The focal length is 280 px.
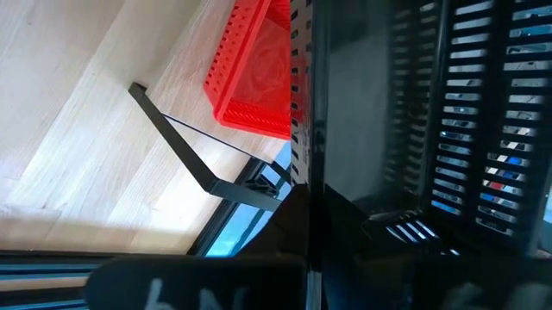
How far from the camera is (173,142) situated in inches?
7.87

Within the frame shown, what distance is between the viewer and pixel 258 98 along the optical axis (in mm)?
317

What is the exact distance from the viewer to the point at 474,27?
0.545ft

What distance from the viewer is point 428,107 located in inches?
7.06

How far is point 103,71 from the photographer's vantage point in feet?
0.835

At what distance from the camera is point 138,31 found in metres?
0.252

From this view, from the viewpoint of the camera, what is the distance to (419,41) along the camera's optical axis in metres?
0.168

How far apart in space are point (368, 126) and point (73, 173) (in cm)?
29.6

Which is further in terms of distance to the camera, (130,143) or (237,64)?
(130,143)

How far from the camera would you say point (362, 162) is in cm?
16.3

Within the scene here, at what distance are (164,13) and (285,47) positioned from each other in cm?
12.6

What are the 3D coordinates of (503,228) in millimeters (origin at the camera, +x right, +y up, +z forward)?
(130, -43, 156)

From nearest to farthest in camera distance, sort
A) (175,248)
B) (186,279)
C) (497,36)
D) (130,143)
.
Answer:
(186,279), (497,36), (130,143), (175,248)

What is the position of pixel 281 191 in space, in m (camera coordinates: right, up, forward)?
(0.008, -0.055, 0.394)

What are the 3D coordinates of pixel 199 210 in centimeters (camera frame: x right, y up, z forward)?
(-11.7, -8.9, 42.4)

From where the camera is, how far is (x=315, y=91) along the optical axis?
77 millimetres

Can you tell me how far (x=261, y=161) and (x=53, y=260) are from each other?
270 millimetres

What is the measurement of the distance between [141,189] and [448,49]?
34.6cm

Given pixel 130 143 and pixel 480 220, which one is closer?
pixel 480 220

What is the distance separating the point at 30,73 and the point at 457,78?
322 millimetres

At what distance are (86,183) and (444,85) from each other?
34.8 cm

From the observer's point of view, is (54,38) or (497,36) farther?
(54,38)

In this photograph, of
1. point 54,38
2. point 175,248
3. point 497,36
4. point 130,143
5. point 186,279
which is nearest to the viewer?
point 186,279
